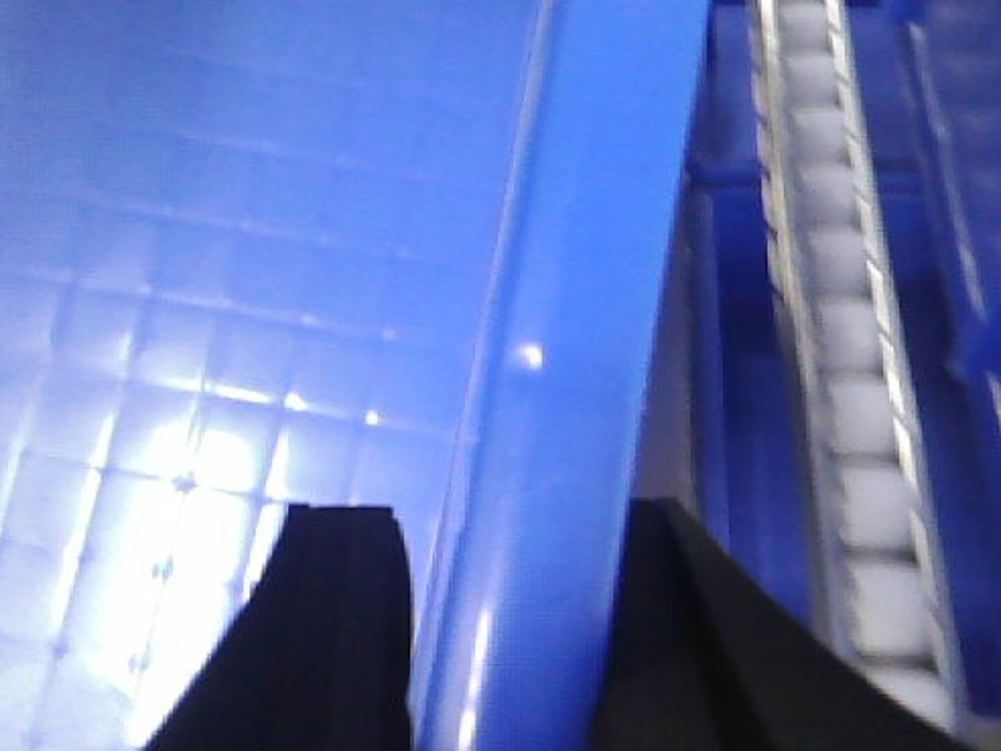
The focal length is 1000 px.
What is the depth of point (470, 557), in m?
0.103
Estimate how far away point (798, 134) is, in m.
0.461
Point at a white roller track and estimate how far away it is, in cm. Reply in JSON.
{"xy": [884, 607], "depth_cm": 34.5}
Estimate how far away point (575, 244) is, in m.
0.123
